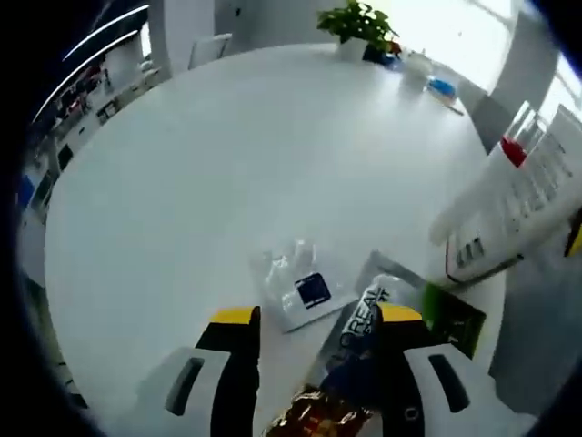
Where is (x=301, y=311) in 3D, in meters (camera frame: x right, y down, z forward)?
(-0.006, 0.064, 0.131)

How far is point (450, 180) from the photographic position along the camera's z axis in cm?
22.9

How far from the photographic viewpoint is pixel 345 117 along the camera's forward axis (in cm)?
27.8

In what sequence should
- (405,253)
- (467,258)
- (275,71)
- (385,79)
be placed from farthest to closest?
(385,79), (275,71), (405,253), (467,258)

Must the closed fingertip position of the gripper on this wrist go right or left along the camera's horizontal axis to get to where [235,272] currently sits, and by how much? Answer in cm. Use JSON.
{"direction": "left", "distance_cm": 5.5}

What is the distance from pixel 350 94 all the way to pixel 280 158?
0.918ft

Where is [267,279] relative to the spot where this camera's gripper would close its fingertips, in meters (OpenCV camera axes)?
(-0.029, -0.009, 0.017)

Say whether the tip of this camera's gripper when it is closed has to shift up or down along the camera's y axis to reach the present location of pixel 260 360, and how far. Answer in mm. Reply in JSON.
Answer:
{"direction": "down", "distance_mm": 46}

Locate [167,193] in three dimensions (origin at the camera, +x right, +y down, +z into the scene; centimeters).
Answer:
(-16.2, -3.5, 17.5)

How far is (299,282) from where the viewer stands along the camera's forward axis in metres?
0.142

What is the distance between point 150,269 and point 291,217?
0.482ft

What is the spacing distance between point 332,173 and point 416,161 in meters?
0.140

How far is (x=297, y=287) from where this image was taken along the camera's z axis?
14.0cm

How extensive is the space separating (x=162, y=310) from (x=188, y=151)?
0.203 metres

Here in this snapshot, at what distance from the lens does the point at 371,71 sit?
539mm

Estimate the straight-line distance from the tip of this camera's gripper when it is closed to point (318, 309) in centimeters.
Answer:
1.7

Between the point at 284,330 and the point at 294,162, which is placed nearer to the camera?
the point at 284,330

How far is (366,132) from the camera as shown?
0.853 ft

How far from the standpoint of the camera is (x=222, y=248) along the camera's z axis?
5.92 inches

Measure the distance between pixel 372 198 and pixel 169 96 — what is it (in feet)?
1.963

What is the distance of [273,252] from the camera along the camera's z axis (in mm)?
153

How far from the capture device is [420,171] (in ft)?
0.747

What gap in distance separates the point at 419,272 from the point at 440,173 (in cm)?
17.4

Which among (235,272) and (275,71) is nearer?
(235,272)

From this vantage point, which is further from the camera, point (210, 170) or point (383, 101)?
point (383, 101)

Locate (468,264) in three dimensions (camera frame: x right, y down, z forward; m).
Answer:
(0.112, 0.028, 0.099)

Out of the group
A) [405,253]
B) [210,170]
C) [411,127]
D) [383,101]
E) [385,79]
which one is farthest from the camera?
[385,79]
